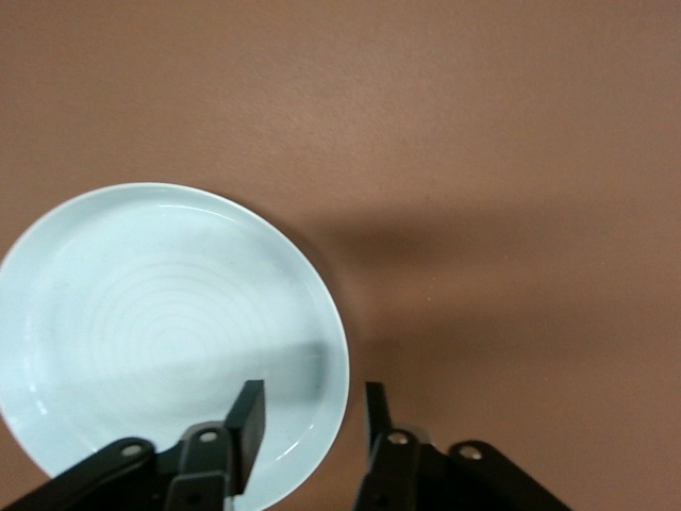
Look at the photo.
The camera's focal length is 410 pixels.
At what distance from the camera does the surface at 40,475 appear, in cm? 24.2 centimetres from the camera.
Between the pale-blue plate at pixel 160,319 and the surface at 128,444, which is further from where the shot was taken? The pale-blue plate at pixel 160,319 is the more distant one.
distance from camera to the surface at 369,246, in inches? The depth is 8.2 inches.
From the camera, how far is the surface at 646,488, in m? Looks like 0.223 metres.
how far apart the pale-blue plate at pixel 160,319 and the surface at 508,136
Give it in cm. I'd say 19.9 centimetres.
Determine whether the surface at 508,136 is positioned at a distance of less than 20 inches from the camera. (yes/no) yes
